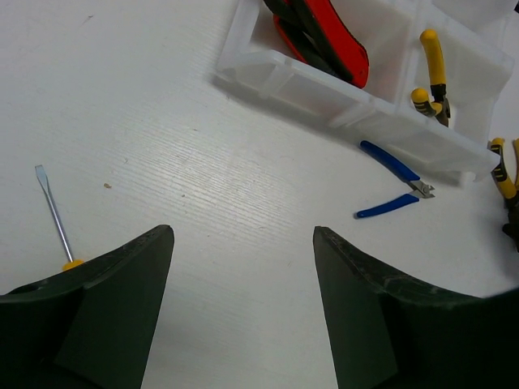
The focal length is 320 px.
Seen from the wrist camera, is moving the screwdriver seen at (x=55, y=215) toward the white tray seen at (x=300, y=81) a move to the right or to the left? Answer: right
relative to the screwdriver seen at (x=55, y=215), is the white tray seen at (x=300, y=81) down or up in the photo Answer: up
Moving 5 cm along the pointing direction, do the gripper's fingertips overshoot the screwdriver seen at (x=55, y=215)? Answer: nope
